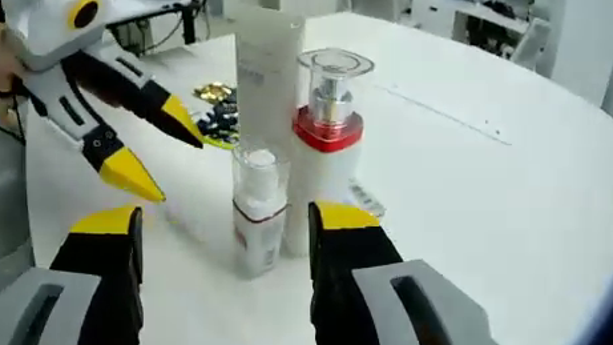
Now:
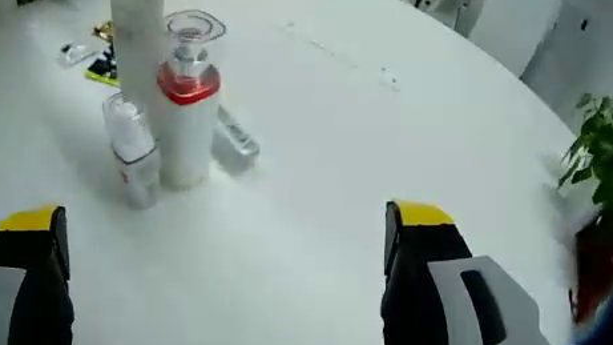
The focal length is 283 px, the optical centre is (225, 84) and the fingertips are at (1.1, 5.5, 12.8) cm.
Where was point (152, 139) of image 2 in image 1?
[285, 194]
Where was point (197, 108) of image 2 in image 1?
[340, 157]
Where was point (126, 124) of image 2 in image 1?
[260, 175]
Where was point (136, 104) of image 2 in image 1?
[272, 152]
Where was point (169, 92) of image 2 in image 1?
[311, 137]
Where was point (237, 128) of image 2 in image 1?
[361, 189]
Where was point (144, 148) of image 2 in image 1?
[275, 204]
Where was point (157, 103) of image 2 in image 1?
[291, 153]
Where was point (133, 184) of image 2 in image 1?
[252, 247]
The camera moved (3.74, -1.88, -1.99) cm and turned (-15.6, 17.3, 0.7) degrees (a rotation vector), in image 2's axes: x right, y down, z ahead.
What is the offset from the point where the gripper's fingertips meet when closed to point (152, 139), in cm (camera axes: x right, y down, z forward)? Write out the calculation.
In image 1: (285, 194)
Lens distortion: too large to triangulate
Depth by eye ~ 19.4 cm
Right of the camera ~ -5.2 cm
Down from the camera ~ 3.9 cm
From the fingertips = (right, down, depth) - fingertips = (-5.2, 3.9, 19.4) - (1.1, 5.5, 12.8) = (-6.3, -1.6, 6.6) cm
Between the fingers? no
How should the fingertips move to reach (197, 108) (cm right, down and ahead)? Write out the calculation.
In image 1: (340, 157)
Lens distortion: too large to triangulate
Depth by eye ~ 19.2 cm
Right of the camera = (x - centre x) * depth / focal length = (197 - 225) * 19.2 / 283 = -1.9 cm
Down from the camera = (y - centre y) * depth / focal length = (108 - 84) * 19.2 / 283 = 1.6 cm
From the fingertips = (right, down, depth) - fingertips = (-1.9, 1.6, 19.2) - (1.1, 5.5, 12.8) = (-3.0, -3.9, 6.4) cm
Between the fingers? no
